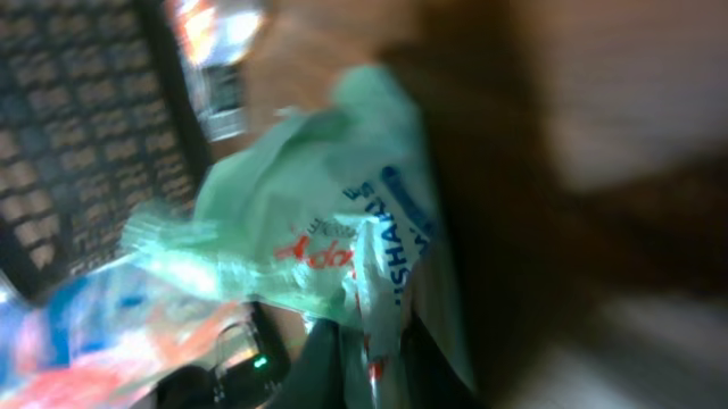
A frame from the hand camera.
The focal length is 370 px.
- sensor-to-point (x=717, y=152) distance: 5 centimetres
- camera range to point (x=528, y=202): 7 centimetres
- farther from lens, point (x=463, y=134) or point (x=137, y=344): Point (x=137, y=344)
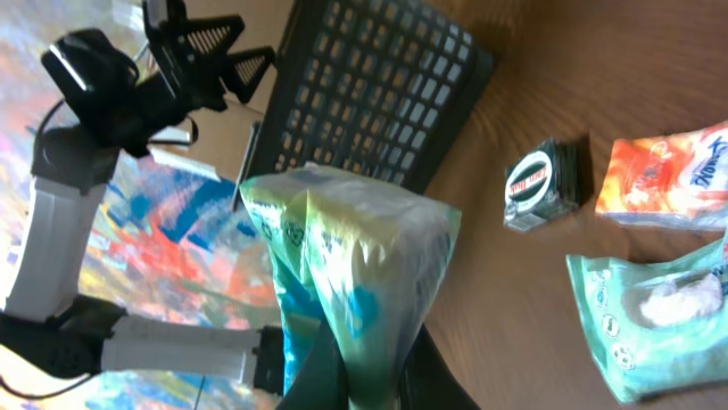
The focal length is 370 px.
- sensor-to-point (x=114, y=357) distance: 47 centimetres
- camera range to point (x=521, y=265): 33 centimetres
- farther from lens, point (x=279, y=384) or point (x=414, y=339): Point (x=279, y=384)
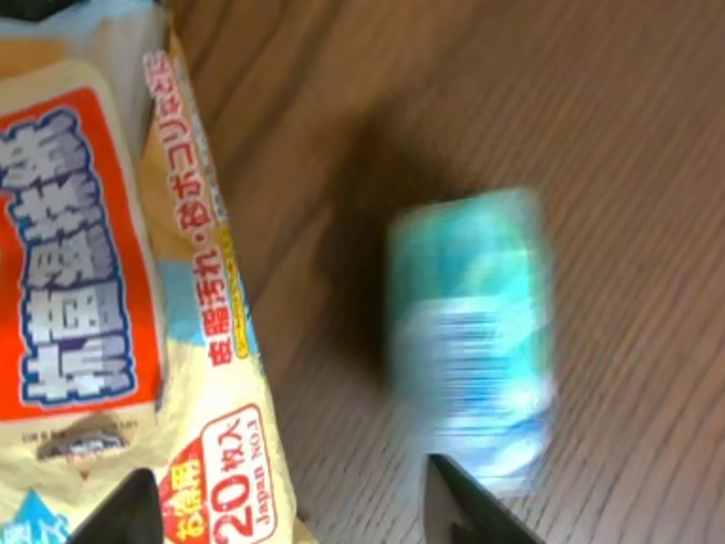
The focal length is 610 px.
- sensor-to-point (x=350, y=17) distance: 20 centimetres
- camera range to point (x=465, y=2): 21 centimetres
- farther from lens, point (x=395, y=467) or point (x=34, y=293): Point (x=395, y=467)
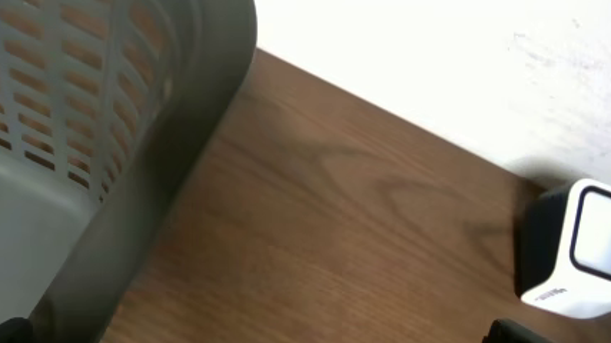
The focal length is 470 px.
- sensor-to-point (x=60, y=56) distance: 24 centimetres
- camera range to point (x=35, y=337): 9 centimetres
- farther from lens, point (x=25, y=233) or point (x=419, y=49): Point (x=419, y=49)
